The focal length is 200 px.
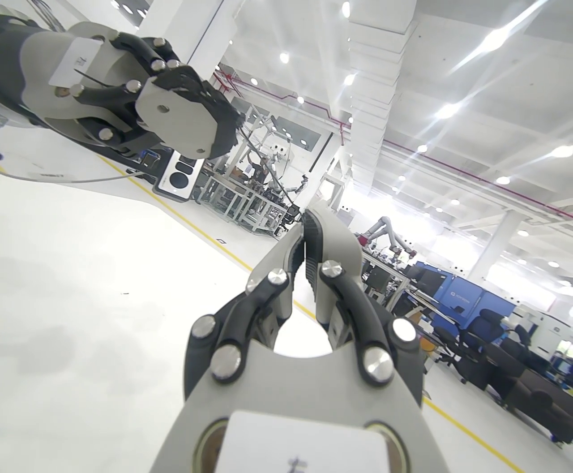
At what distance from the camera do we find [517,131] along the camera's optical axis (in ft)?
13.29

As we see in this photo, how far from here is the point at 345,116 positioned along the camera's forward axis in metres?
6.10

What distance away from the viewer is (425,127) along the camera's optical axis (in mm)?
5119

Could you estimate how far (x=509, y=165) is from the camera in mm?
4670

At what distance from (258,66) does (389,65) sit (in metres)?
4.05

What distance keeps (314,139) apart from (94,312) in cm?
763.1

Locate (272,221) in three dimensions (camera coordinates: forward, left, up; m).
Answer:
(4.790, 0.736, -0.001)

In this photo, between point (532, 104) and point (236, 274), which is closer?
point (236, 274)

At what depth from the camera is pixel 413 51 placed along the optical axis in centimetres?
387.0

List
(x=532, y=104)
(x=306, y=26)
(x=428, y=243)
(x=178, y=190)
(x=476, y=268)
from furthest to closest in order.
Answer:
(x=428, y=243), (x=476, y=268), (x=306, y=26), (x=532, y=104), (x=178, y=190)

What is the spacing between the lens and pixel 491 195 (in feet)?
18.25

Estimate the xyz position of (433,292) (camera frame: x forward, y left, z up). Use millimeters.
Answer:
(2950, -1918, -1049)

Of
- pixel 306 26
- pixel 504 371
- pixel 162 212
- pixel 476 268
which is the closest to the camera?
pixel 162 212

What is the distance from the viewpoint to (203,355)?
0.201ft

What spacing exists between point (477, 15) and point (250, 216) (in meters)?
5.02

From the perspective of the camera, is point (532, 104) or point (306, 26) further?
point (306, 26)

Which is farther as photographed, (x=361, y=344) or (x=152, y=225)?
(x=152, y=225)

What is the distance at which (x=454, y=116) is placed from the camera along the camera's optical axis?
4.48m

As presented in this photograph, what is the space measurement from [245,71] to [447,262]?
8691mm

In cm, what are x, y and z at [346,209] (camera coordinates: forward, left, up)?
(682.5, -146.5, 39.5)

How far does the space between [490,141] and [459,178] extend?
1406 millimetres

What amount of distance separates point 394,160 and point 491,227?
3.54 m

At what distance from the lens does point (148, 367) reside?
279 millimetres
